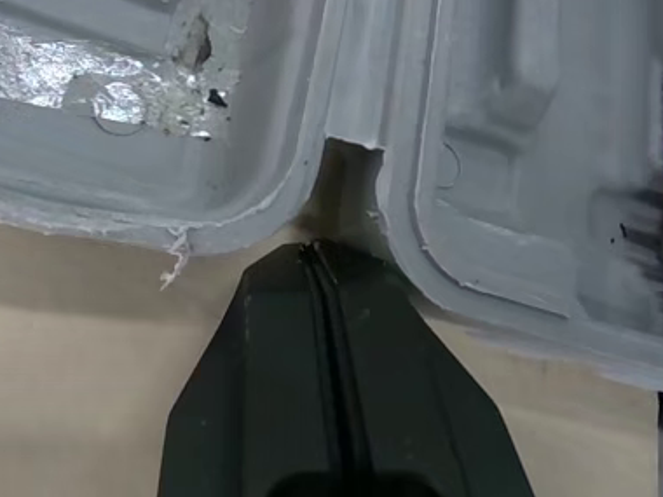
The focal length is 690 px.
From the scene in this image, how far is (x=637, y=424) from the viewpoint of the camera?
5.16 inches

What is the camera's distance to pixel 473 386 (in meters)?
0.070

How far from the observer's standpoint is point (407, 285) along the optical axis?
0.086 m

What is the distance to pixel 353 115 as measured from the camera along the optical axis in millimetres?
86

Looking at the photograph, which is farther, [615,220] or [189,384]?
[615,220]

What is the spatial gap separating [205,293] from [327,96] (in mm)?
36

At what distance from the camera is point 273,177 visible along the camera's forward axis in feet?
0.272

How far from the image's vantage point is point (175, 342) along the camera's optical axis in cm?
10.1

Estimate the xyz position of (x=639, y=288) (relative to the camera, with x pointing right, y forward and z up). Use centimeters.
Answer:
(5.4, 12.7, -0.7)

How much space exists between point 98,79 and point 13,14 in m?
0.015

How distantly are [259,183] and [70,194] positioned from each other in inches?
0.89

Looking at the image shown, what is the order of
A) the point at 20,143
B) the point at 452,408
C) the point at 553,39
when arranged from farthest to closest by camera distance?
the point at 553,39 > the point at 20,143 > the point at 452,408

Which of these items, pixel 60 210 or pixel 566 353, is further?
pixel 566 353

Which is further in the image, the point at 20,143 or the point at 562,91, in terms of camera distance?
the point at 562,91

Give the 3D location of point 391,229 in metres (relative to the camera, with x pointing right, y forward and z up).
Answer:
(0.007, 0.085, 0.002)

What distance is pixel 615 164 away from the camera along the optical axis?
12.9cm

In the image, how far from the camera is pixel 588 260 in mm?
124

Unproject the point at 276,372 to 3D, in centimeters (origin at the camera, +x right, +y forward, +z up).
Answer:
(-0.6, 6.6, -1.2)

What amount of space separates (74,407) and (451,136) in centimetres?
7.3

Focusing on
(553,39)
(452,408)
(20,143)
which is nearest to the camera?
(452,408)

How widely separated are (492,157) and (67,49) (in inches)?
2.82

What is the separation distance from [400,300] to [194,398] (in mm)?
25

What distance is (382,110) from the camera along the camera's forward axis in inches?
3.45
